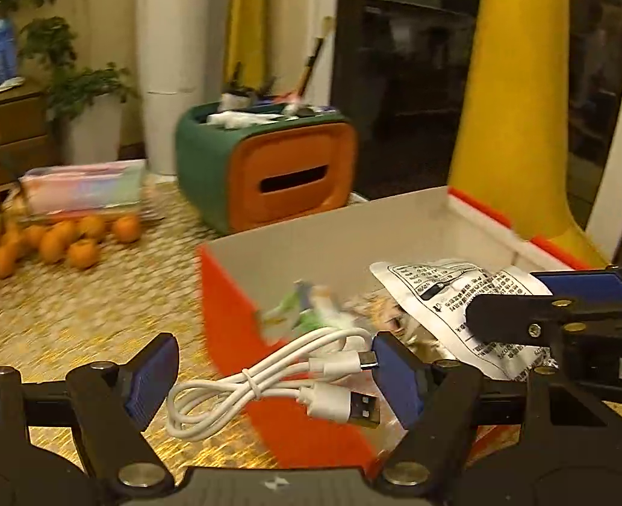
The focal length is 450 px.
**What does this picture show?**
A black gripper is by a coiled white cable in front of an open box, with small orange fruits and a green and orange tissue box on the table behind.

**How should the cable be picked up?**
Gently by the coiled part, without pulling on the plugs.

**What distance separates the point at x=370, y=285 from the camera? Round it.**
18 in

**The red-and-white open box at x=232, y=308 to the point at x=39, y=397, how far? Round it.**
8 in

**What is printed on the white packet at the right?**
It has rows of black writing and a small black drawing.

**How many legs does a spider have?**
Eight.

